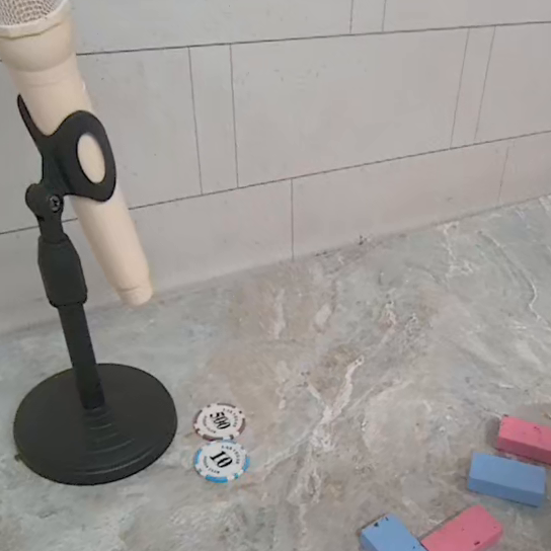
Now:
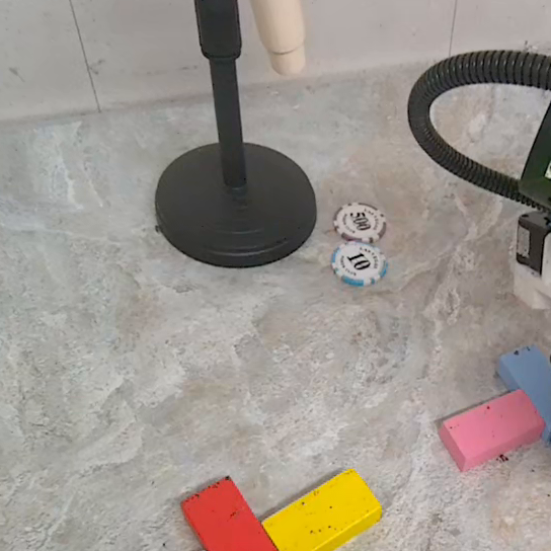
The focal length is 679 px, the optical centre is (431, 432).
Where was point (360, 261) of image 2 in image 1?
[222, 459]
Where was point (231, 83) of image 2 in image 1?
[81, 322]
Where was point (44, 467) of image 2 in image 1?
out of view
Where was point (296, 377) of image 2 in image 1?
out of view
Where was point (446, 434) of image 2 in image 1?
out of view
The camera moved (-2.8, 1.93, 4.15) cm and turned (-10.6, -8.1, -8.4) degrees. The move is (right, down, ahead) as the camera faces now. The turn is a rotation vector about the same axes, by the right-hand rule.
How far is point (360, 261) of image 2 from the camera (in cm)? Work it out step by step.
Match in image 1: (222, 459)
Lens distortion: small, but non-square pixels can throw off triangulation
Estimated depth ≈ 48.9 cm
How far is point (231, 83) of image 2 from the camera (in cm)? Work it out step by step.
Match in image 1: (81, 322)
Lens distortion: small, but non-square pixels can throw off triangulation
Estimated depth ≈ 42.7 cm
